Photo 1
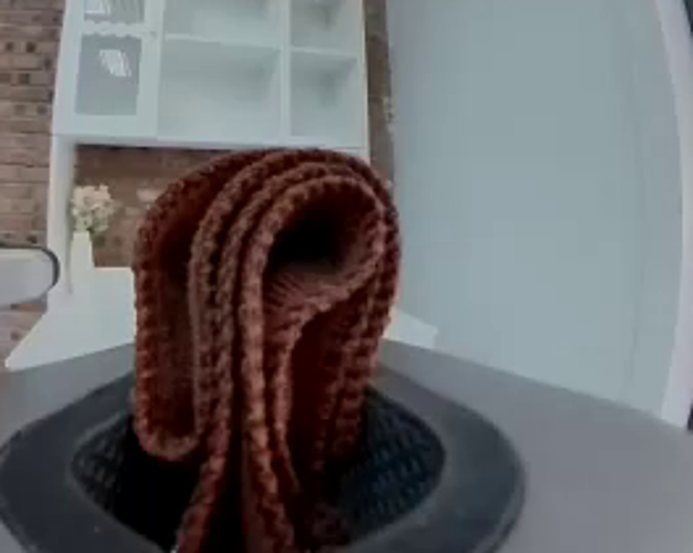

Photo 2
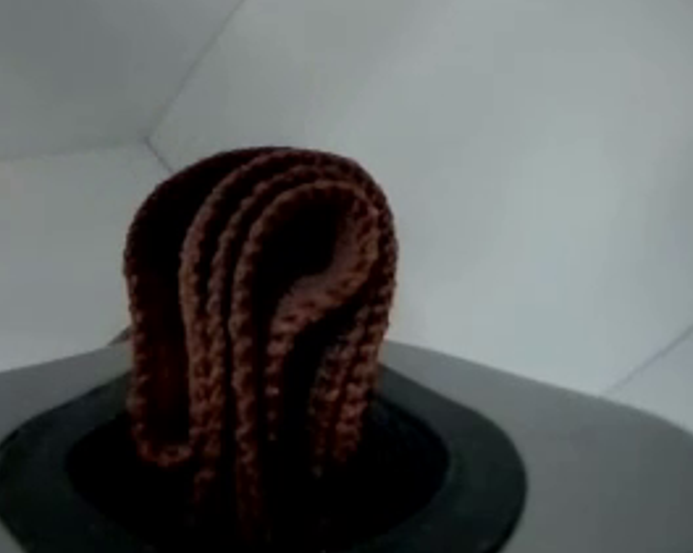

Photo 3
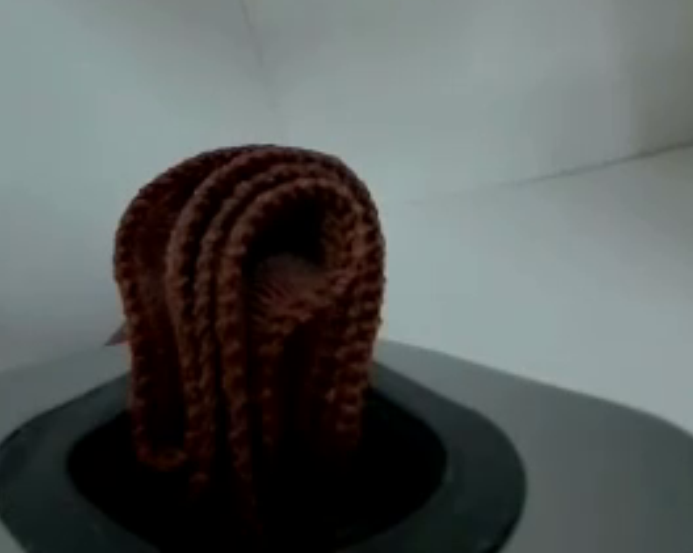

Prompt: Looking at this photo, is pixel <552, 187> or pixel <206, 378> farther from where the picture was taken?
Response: Pixel <552, 187>.

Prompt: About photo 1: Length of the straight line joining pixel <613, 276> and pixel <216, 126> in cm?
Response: 131.9 cm.

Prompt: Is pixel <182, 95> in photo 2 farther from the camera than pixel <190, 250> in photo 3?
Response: Yes.

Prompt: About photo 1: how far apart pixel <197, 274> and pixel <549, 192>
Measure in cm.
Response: 121.5 cm.

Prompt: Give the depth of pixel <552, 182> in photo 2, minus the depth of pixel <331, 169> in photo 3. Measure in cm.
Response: 8.1 cm.

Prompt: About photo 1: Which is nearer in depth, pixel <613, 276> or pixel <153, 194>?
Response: Pixel <613, 276>.

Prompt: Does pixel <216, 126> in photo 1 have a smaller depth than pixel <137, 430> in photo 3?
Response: No.

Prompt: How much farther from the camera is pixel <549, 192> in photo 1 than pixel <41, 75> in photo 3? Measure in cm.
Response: 98.4 cm.

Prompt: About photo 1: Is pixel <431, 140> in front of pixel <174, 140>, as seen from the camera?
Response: No.

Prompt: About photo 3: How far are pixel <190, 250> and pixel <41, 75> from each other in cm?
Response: 13.0 cm.

